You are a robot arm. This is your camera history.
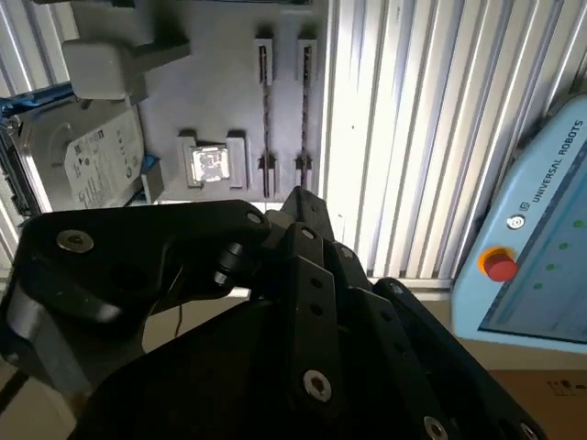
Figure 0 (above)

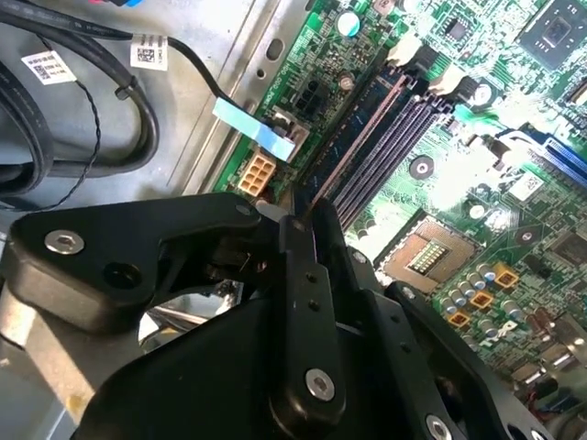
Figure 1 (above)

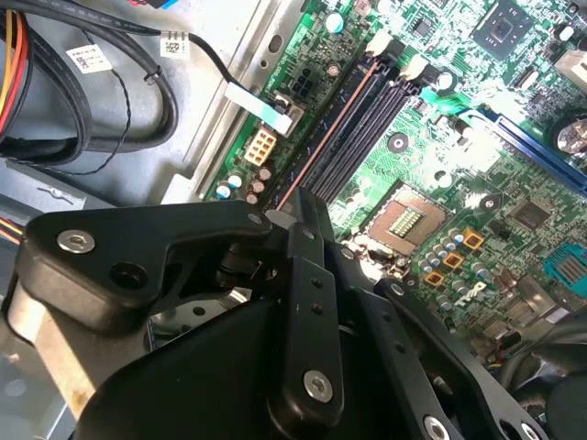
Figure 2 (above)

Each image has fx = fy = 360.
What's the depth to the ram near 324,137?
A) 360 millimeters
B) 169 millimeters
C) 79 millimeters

B) 169 millimeters

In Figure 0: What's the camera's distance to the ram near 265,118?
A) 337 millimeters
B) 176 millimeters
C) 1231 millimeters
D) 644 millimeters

A) 337 millimeters

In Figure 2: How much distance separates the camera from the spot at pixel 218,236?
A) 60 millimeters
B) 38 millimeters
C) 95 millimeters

C) 95 millimeters

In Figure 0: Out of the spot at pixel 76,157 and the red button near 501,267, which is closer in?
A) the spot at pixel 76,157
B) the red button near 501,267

A) the spot at pixel 76,157

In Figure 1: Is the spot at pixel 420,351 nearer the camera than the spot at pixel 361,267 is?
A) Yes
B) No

A) Yes

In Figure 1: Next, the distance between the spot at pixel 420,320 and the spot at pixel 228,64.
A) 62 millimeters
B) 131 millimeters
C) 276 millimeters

B) 131 millimeters

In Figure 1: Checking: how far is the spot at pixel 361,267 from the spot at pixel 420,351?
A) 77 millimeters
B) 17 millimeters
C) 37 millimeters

C) 37 millimeters

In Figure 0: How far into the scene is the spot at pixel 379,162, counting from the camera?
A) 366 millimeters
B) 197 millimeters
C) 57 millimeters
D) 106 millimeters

A) 366 millimeters

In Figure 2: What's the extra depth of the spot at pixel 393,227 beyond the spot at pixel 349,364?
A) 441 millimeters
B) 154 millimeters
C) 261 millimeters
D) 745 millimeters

B) 154 millimeters

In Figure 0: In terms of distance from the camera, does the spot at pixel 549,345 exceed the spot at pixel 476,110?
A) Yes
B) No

A) Yes

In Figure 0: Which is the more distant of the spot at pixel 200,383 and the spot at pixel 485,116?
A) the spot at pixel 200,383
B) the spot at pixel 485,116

B) the spot at pixel 485,116

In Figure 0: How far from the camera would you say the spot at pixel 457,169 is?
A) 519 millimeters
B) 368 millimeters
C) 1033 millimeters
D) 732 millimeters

B) 368 millimeters

